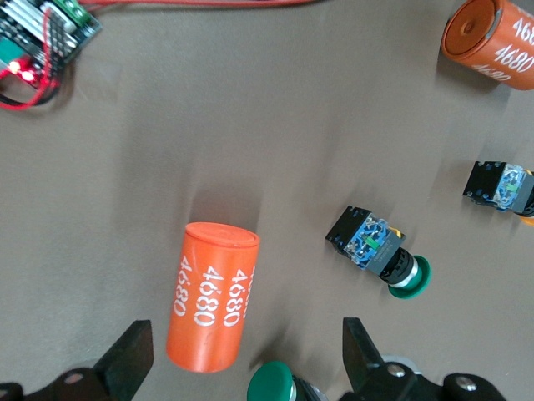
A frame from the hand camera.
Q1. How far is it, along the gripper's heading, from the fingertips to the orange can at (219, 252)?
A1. 1.9 centimeters

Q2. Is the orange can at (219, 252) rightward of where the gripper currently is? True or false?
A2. false

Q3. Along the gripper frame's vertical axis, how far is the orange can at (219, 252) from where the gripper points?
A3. up: 3.4 centimeters

